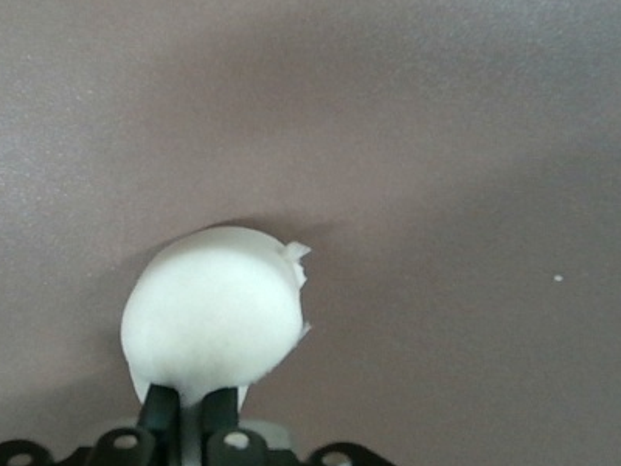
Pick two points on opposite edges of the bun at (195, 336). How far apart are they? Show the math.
True size ≈ 3.8 cm
Edge pixels: (131, 294), (258, 378)
Apparent size = √((258 − 131)² + (378 − 294)²) = 152 px
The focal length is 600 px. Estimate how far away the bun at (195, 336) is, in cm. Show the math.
Distance from the camera = focal length × true size / apparent size = 600 × 3.8 / 152 = 15.0 cm
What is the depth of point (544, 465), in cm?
17.8
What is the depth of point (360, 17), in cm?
16.1
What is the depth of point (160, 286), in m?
0.149
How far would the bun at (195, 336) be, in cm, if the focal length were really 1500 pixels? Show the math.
Distance from the camera = focal length × true size / apparent size = 1500 × 3.8 / 152 = 37.5 cm
